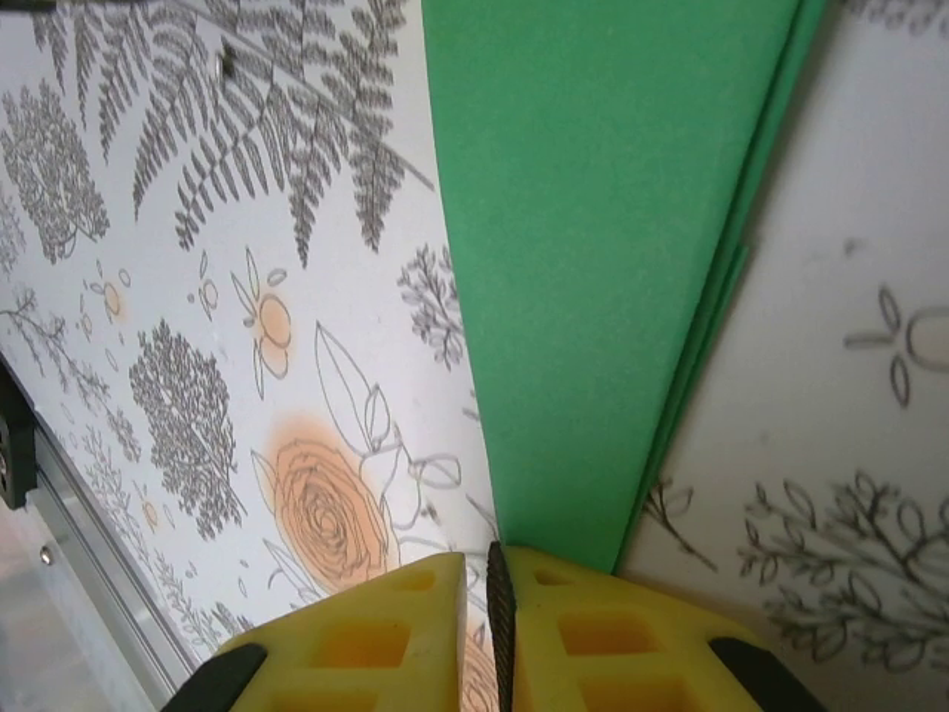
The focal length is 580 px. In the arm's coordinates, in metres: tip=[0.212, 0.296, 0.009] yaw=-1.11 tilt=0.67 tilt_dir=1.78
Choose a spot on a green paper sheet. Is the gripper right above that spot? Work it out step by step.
Green paper sheet: pixel (604, 129)
Spot straight below the gripper: (495, 567)
Offset right in the image ≈ 0.018 m
Offset up in the image ≈ 0.066 m
Image right, in the arm's axes = (cos(yaw), sin(yaw)) = (cos(-1.11), sin(-1.11)) = (0.445, -0.896)
Image up, in the arm's axes = (-sin(yaw), cos(yaw)) = (0.896, 0.445)
Move = offset right × image right + offset up × image up = 0.018 × (0.445, -0.896) + 0.066 × (0.896, 0.445) = (0.067, 0.013) m
Target = tip + move = (0.212, 0.296) + (0.067, 0.013) = (0.279, 0.309) m
Length of the move = √(0.067² + 0.013²) = 0.068 m
Lined up (within 0.02 m)? 0.068 ≥ 0.02, so no
